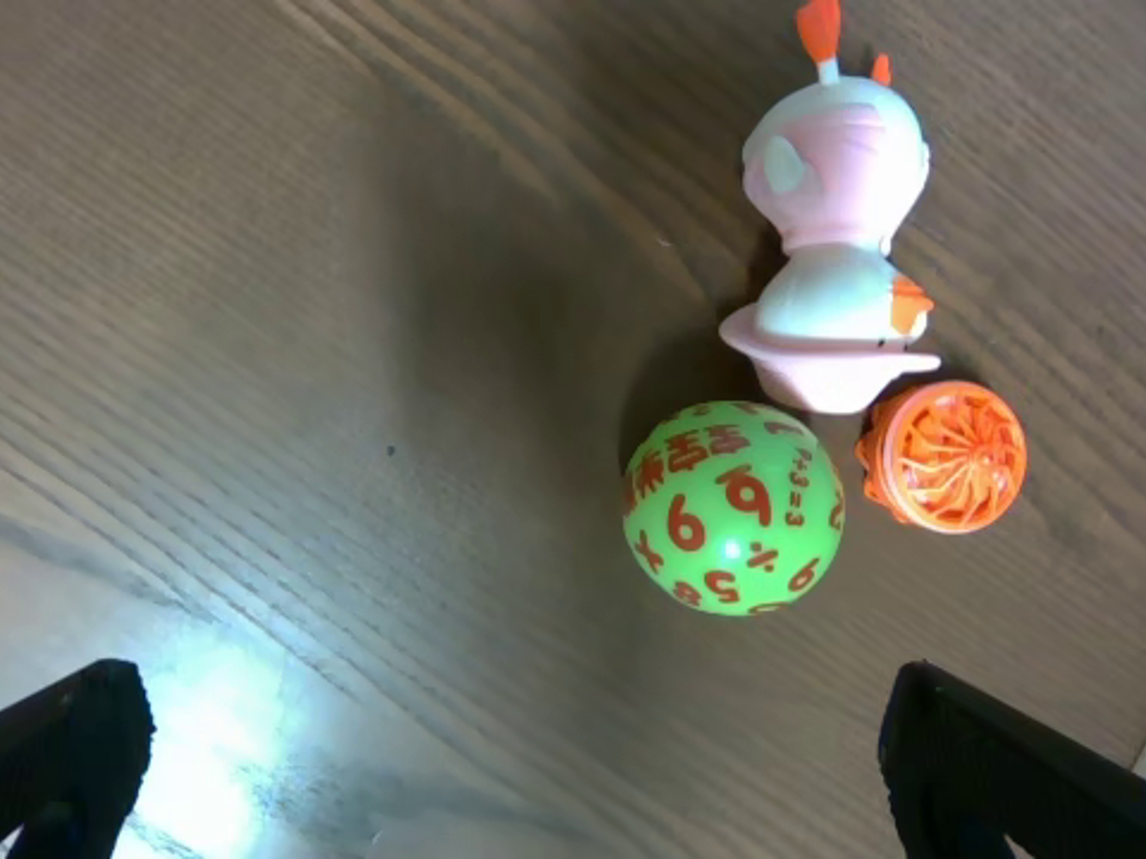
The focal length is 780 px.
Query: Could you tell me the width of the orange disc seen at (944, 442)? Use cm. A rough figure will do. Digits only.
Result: 5
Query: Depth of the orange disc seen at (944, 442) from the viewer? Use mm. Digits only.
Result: 261
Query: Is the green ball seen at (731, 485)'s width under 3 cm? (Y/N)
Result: N
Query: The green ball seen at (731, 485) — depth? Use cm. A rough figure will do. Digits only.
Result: 21
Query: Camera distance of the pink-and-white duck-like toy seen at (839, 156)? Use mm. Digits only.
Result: 234
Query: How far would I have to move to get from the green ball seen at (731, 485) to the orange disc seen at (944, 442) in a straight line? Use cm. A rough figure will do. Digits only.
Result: 10
